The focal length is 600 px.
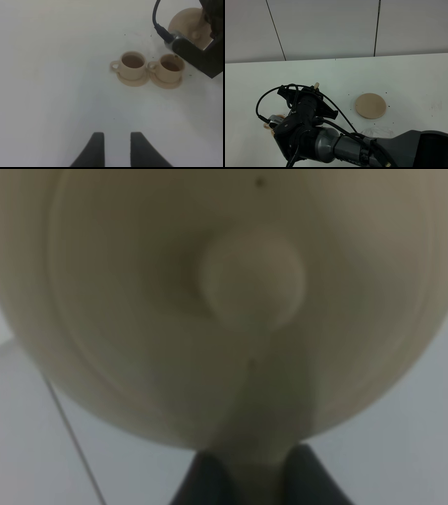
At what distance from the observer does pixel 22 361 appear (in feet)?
1.547

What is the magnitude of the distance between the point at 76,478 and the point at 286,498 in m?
0.385

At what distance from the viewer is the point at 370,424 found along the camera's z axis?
444mm

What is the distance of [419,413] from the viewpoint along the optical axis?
43.5 centimetres

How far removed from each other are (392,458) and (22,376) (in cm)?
28.7

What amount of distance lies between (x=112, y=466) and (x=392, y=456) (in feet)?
0.680

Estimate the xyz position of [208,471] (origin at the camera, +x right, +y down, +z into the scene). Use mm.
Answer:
(-3, 23, 104)

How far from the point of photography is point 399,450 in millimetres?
436

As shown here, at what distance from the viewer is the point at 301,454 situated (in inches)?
4.40

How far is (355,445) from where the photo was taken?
446mm

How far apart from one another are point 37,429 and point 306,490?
0.404m

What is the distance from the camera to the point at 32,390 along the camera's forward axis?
18.50 inches

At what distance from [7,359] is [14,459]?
0.252 feet

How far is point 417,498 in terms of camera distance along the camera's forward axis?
433 mm

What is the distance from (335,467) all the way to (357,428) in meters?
0.033

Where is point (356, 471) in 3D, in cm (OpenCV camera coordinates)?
(9.7, 9.9, 44.5)

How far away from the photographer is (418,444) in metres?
0.434

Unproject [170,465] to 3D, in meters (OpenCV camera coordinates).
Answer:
(-0.040, 0.096, 0.452)
